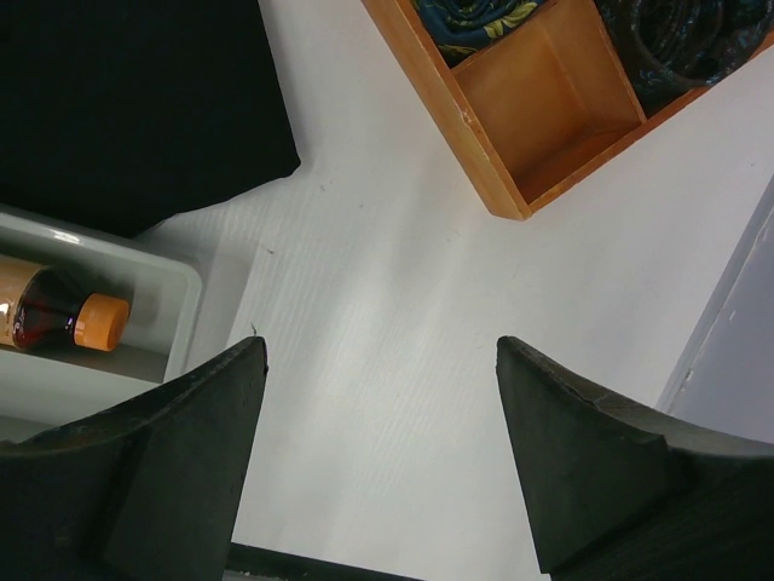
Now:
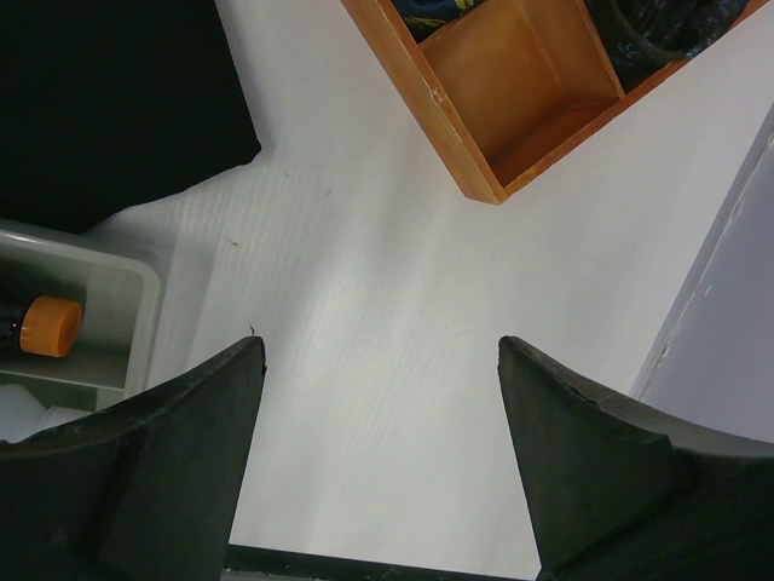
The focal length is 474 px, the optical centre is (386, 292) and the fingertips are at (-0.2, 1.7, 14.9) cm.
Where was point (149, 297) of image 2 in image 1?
[191, 299]
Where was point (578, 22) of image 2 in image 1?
[602, 51]
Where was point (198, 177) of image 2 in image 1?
[241, 188]
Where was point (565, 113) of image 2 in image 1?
[588, 137]
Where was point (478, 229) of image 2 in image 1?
[502, 245]
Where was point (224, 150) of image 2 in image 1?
[265, 162]
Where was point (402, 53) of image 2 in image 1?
[435, 77]
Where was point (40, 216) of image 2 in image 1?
[97, 219]
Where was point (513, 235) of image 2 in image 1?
[536, 252]
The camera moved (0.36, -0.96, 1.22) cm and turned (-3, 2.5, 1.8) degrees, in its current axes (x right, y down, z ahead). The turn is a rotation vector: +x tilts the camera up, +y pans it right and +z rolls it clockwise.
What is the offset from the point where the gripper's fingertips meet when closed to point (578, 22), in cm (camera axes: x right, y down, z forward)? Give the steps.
Same point in image 1: (602, 51)
Lens distortion: small
Without the rotation = (602, 51) rotated by (3, -2.5, -1.8) degrees = (575, 17)
Shift in y = 17 - 22 = -5 px, too small to triangulate
Depth ≈ 24.1 cm
Right of the camera ≈ 9.9 cm
Down from the camera ≈ -13.9 cm
From the fingertips = (right, down, depth) - fingertips = (9.9, -13.9, 24.1) - (-0.2, 1.7, 14.9) = (10.1, -15.6, 9.2) cm
Would the fingertips close on that exact spot? no
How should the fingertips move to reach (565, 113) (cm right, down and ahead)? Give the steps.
Same point in image 1: (588, 137)
Lens distortion: small
Without the rotation = (588, 137) rotated by (3, -2.5, -1.8) degrees = (562, 106)
Shift in y = 106 - 113 = -7 px, too small to triangulate
Depth ≈ 28.7 cm
Right of the camera = (x - centre x) * depth / focal length = (565 - 386) * 28.7 / 474 = 10.8 cm
Down from the camera = (y - centre y) * depth / focal length = (113 - 292) * 28.7 / 474 = -10.8 cm
From the fingertips = (right, down, depth) - fingertips = (10.8, -10.8, 28.7) - (-0.2, 1.7, 14.9) = (11.0, -12.5, 13.8) cm
Would the fingertips close on that exact spot? no
